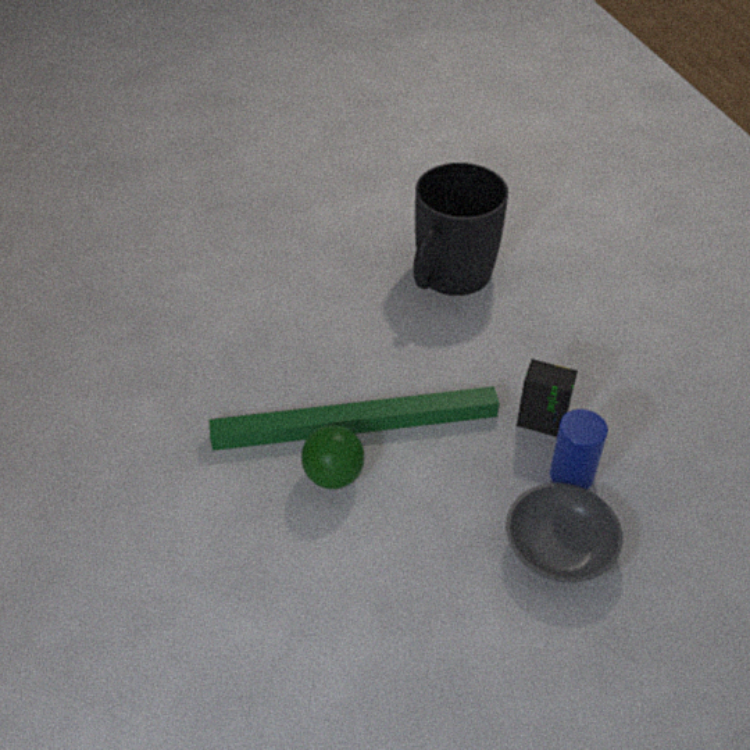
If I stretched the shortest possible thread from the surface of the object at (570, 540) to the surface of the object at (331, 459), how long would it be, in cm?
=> 10.9 centimetres
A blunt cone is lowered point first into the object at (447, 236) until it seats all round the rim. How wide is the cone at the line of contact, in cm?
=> 7.4 centimetres
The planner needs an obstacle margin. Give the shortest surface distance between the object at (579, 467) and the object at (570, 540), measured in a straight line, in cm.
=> 0.8 centimetres
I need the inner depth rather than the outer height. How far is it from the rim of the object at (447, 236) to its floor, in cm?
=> 8.9 centimetres
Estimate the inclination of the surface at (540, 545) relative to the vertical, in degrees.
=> 90°
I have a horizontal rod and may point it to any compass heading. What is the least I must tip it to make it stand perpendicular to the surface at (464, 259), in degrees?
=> 3°
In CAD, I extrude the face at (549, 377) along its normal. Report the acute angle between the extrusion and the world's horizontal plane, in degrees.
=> 89°
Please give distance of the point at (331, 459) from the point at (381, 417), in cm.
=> 7.3 centimetres
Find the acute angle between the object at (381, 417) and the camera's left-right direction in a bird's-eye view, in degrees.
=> 9°
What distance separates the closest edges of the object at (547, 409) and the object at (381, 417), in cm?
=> 1.6 centimetres
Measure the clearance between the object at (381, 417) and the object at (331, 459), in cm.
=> 1.5 centimetres
